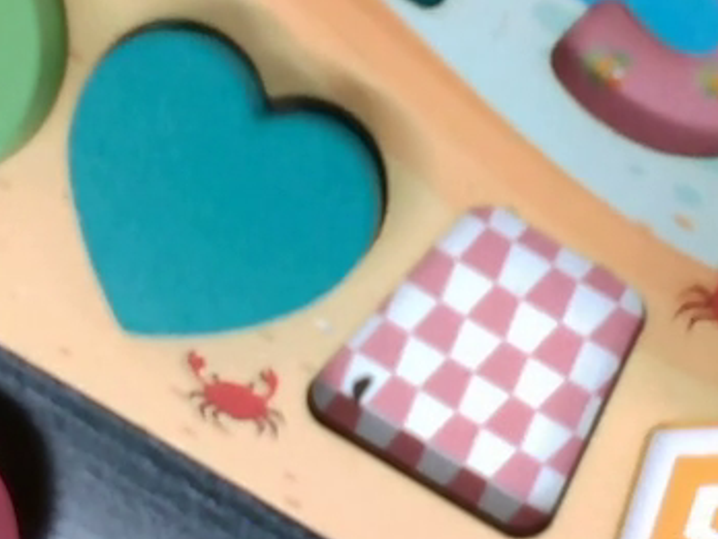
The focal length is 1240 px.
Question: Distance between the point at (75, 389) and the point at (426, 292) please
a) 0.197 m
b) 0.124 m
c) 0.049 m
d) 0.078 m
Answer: c

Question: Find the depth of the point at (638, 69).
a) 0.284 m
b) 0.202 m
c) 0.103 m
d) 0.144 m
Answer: d

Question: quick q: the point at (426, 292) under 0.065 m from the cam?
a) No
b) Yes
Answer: a

